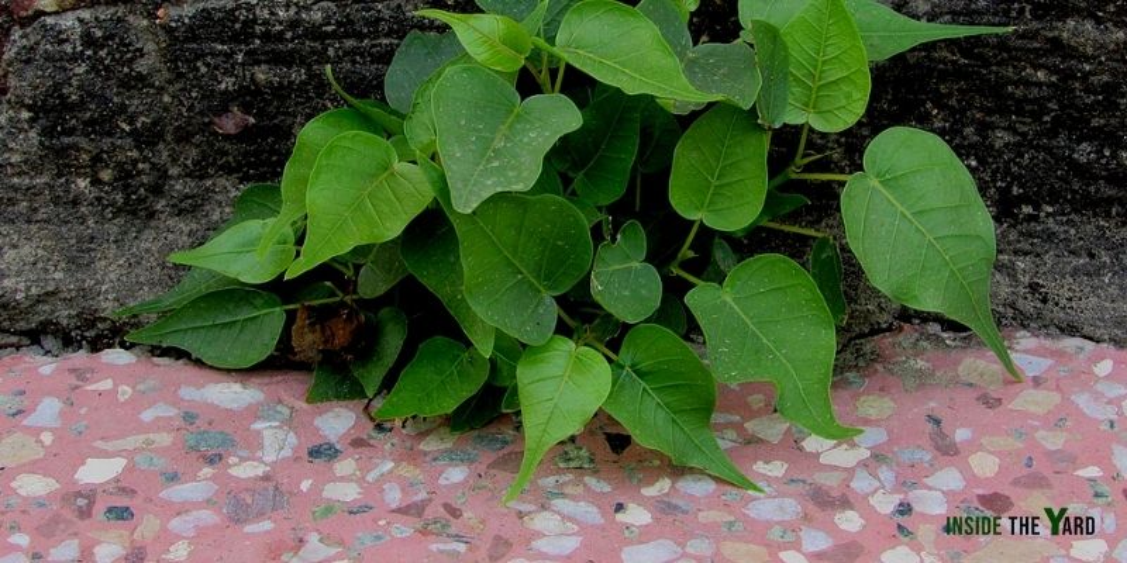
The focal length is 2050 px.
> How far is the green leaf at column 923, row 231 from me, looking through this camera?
699 mm
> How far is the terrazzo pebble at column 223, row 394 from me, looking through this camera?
760 mm
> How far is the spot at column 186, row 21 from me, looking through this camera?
770 mm
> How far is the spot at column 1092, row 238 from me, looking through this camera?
784 mm
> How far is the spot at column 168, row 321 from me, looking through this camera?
759 mm
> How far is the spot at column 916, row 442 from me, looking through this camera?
719 mm
